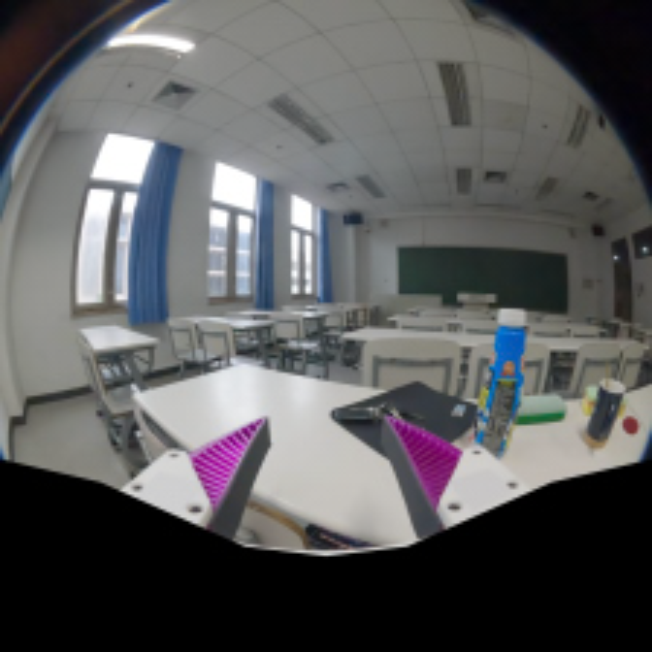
farther item, the distant blackboard @ <481, 272> vs the bottle @ <510, 374> - The distant blackboard
depth reading for the spot at pixel <117, 243> - 221 cm
the spot at pixel <333, 117> camera distance - 229 cm
distance between the bottle @ <510, 374> and the spot at pixel <184, 132> - 377 cm
the spot at pixel <426, 362> observed depth - 101 cm
camera range to the spot at pixel <403, 531> - 19 cm
